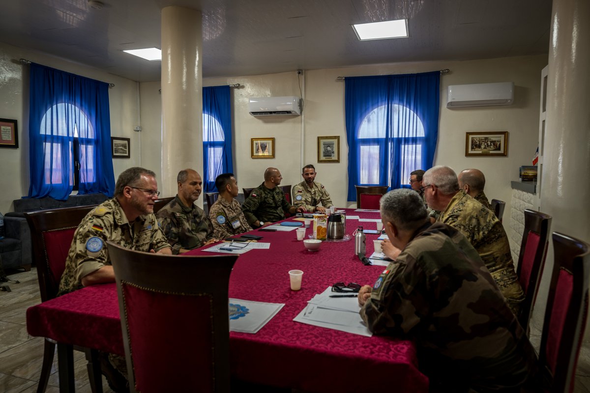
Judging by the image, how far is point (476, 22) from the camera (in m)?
4.39

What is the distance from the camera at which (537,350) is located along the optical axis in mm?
2666

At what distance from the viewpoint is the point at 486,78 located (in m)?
5.77

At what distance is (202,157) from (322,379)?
3474 millimetres

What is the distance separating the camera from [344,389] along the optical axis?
1019 mm

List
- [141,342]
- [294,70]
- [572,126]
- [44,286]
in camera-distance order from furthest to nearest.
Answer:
[294,70] → [572,126] → [44,286] → [141,342]

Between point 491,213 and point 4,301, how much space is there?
4197mm

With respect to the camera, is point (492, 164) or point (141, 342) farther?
point (492, 164)

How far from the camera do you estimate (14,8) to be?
13.4 feet

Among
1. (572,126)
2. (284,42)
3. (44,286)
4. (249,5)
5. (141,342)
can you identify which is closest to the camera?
(141,342)

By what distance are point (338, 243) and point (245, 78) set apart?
522 cm

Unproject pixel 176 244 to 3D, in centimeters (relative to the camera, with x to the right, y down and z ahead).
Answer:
(-89, 36, 281)

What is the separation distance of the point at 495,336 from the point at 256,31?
451 centimetres

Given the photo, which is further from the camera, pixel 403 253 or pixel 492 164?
pixel 492 164

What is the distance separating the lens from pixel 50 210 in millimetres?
1924

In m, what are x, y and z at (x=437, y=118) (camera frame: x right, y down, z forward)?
(2.29, -1.25, 5.99)

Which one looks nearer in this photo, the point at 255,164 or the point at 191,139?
the point at 191,139

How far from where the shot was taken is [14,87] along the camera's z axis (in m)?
5.39

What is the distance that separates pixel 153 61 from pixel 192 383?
6071 millimetres

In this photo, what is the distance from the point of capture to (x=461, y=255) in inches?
45.4

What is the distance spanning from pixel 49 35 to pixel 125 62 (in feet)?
4.24

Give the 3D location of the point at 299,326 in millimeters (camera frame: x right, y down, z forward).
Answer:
(13, 419, 1198)

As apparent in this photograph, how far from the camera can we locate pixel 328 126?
6609mm
